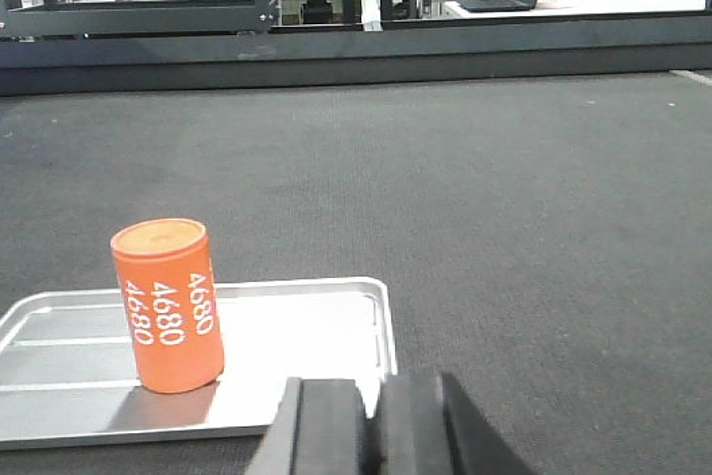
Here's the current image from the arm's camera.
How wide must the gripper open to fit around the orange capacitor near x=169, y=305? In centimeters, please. 4.3 cm
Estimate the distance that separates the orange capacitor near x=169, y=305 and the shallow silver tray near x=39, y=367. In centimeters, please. 10.4 cm
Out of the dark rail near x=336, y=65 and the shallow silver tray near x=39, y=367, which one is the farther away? The dark rail
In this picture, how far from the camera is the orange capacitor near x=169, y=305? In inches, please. 12.8 in
